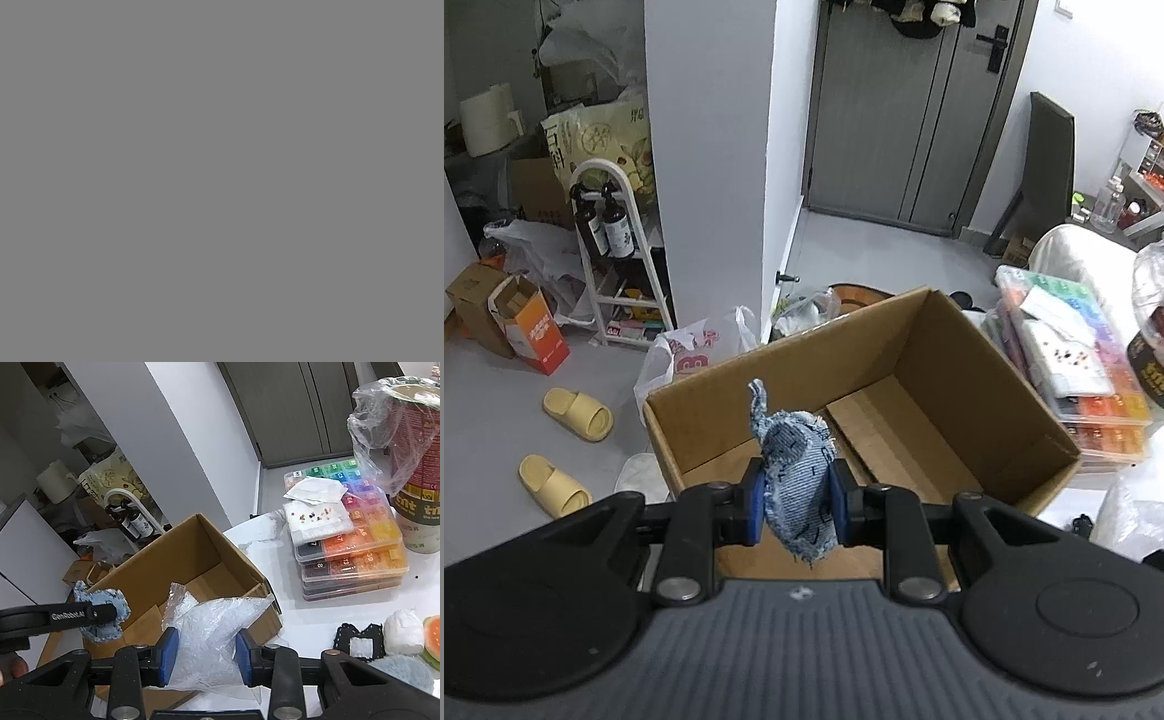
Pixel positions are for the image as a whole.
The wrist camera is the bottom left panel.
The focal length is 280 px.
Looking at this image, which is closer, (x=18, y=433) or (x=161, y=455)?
(x=161, y=455)

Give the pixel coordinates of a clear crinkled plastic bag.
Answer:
(210, 638)

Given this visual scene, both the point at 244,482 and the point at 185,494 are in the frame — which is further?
the point at 244,482

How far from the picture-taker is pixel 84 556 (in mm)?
1621

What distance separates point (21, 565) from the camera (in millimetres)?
1330

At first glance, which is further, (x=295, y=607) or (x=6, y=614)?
(x=295, y=607)

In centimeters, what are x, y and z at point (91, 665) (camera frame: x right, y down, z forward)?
(-4.3, 4.1, 7.9)

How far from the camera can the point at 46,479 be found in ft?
5.07

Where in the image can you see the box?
(214, 552)

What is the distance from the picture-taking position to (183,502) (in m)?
1.07

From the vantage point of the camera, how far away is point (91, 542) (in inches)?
53.97

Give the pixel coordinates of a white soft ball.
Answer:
(402, 632)

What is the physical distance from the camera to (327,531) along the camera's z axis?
298mm

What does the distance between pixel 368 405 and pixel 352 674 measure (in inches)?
11.05

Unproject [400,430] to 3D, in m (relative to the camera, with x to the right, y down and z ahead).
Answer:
(0.174, -0.110, 0.210)

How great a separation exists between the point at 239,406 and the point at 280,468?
20.24 inches

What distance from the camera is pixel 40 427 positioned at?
166.5 centimetres

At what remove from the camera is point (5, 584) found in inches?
47.40

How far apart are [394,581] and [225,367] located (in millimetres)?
1624

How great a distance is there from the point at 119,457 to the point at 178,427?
309mm
